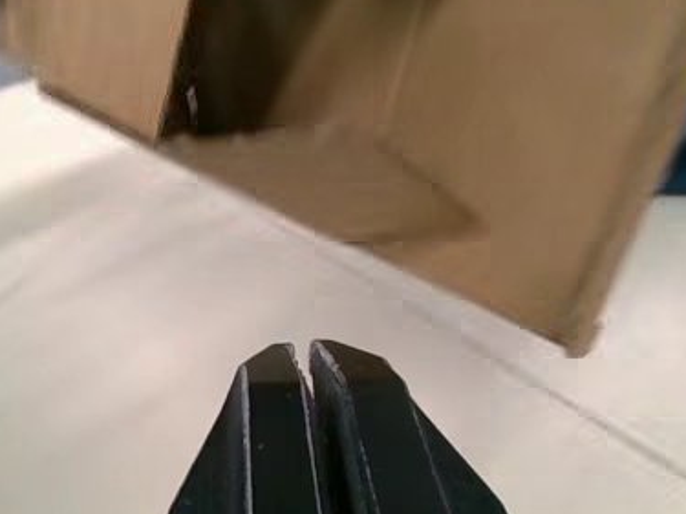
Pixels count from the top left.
Query: The spot at pixel (26, 39) — depth? Use inches. Reply in plain English.
Result: Looks like 7.7 inches.
Query: Guess how far the spot at pixel (35, 66) is from the lens. Use inches. Reply in plain English.
Result: Close to 7.6 inches.
Query: Camera-wise, the spot at pixel (11, 330) or the spot at pixel (322, 363), which is closer? Reply in plain English.
Result: The spot at pixel (322, 363) is closer.
Query: Distance of the spot at pixel (383, 410) from the lens? Use inches. Reply in plain English.
Result: Roughly 2.9 inches.
Query: Can you tell how far the spot at pixel (284, 423) is from the camera? Use inches. Reply in plain English.
Result: About 2.8 inches.
